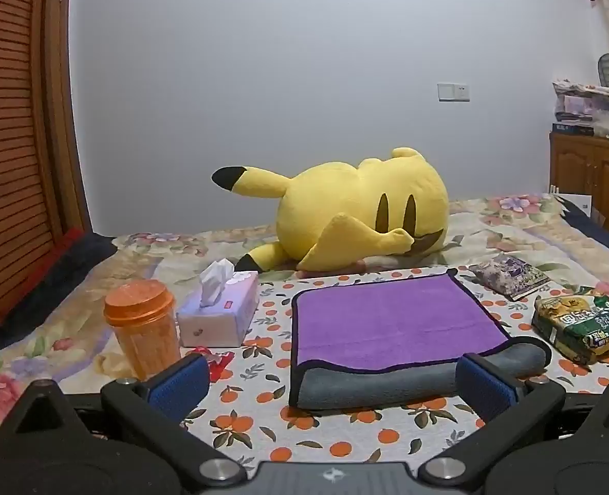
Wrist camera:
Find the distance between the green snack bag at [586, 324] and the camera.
Roughly 38.7 cm from the viewpoint.
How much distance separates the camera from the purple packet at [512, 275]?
The camera is 58.6 cm from the purple packet at [512, 275].
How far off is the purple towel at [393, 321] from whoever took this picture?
It's about 53.8 cm away.
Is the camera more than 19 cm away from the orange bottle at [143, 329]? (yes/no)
yes
